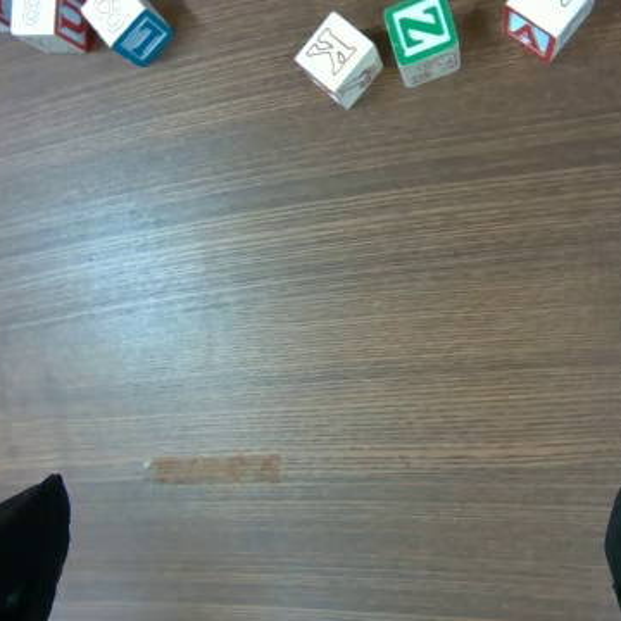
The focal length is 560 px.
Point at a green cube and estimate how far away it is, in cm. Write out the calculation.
Pixel: (418, 37)
Edge pixels: (394, 47), (456, 31)
Span in pixels = sqrt((456 - 394)^2 + (47 - 31)^2) = 64 px
Real span ≈ 2.9 cm
Depth = focal length * real span / span in pixels = 560 * 2.9 / 64 = 25.4 cm
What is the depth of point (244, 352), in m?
0.32
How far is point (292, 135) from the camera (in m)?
0.31
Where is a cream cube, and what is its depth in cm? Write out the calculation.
Pixel: (337, 59)
Edge pixels: (313, 36), (368, 84)
Span in pixels = sqrt((368 - 313)^2 + (84 - 36)^2) = 73 px
Real span ≈ 3.6 cm
Depth = focal length * real span / span in pixels = 560 * 3.6 / 73 = 27.6 cm
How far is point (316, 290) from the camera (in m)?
0.31
